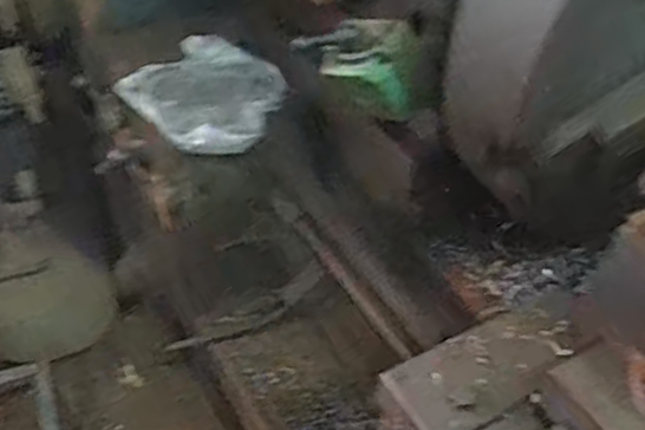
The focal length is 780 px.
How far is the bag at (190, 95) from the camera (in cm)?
113.8
